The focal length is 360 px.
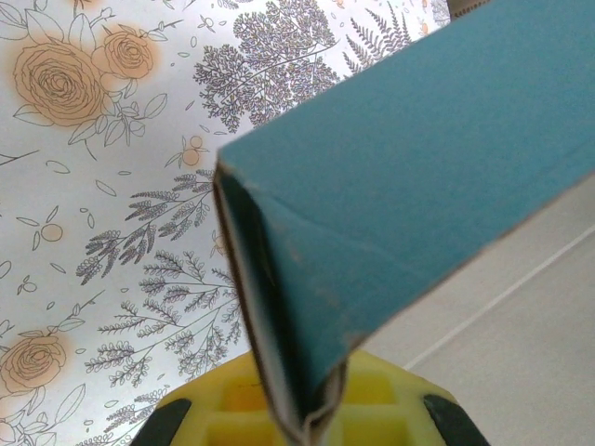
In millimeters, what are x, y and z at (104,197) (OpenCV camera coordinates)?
(-110, -15, 201)

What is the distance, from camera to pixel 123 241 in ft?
0.683

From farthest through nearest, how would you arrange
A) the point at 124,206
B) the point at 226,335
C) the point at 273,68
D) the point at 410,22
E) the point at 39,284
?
1. the point at 410,22
2. the point at 273,68
3. the point at 226,335
4. the point at 124,206
5. the point at 39,284

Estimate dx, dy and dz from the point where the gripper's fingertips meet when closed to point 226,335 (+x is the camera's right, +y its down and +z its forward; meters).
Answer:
(-0.054, 0.045, 0.162)

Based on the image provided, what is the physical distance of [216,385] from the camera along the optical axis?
68 millimetres

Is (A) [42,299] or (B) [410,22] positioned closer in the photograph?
(A) [42,299]

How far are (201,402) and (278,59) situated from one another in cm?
27.3

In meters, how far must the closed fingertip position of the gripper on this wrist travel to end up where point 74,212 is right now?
0.162

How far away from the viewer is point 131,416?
0.696 ft

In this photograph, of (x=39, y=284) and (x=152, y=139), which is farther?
(x=152, y=139)

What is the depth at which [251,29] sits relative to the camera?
0.266 meters

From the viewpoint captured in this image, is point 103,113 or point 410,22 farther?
point 410,22

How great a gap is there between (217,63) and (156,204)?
0.106 m

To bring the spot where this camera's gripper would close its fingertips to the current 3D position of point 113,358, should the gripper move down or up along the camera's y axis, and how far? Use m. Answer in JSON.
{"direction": "down", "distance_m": 0.043}

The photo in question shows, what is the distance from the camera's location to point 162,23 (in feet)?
0.727

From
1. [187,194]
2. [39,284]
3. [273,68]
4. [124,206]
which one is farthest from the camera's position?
[273,68]

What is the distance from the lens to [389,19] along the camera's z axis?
1.261ft

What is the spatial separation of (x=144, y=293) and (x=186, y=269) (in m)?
0.029

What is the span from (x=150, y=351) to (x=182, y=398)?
0.177 meters

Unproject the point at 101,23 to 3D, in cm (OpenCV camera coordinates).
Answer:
(-11.0, -11.1, 19.9)

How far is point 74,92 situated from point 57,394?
159 mm

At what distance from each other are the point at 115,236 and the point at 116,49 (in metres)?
0.106

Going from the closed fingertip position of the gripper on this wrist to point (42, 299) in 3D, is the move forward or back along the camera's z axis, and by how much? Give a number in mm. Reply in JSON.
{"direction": "forward", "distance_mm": 89}

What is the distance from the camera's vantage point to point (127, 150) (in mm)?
209

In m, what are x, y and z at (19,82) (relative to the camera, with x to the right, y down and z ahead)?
(-0.137, -0.069, 0.175)

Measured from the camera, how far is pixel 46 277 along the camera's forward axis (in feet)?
0.602

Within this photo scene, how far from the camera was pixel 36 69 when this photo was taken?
0.590 feet
